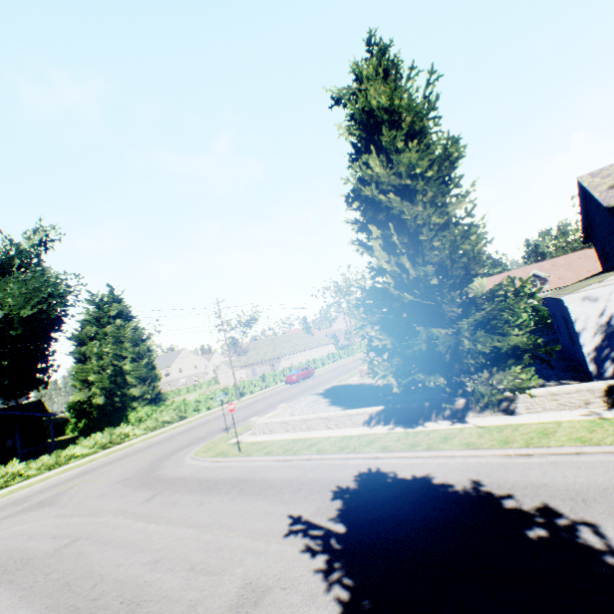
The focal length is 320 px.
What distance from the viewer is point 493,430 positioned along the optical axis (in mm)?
9984

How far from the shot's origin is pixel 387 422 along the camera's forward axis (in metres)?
13.3

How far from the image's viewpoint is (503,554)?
5180 millimetres

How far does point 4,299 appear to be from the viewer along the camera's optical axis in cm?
2069

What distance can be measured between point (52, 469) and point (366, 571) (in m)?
26.4

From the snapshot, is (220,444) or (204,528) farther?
(220,444)

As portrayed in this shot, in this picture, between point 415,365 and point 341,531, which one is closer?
point 341,531

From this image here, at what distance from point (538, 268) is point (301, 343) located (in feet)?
146

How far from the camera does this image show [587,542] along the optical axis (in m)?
4.99

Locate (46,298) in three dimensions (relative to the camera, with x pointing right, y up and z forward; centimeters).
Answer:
(-1821, 56, 2240)

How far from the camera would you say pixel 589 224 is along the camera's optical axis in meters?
26.3

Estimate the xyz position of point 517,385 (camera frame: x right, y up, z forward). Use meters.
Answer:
(6.76, -2.53, 10.18)

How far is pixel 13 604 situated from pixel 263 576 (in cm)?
629

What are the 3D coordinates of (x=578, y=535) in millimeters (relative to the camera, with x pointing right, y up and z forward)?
(4447, -3754, 5177)

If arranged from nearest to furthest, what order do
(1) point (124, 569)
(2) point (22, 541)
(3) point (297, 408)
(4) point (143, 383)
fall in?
(1) point (124, 569)
(2) point (22, 541)
(3) point (297, 408)
(4) point (143, 383)

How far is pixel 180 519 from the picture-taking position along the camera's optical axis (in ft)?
31.3

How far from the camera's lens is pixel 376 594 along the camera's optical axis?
5.04 metres

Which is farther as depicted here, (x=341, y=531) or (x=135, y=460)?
(x=135, y=460)

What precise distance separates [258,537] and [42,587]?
216 inches

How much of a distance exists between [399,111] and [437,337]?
8883 millimetres

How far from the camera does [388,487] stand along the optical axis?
8.29 m

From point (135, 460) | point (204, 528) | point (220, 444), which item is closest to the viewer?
point (204, 528)

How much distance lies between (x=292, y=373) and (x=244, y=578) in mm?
34859
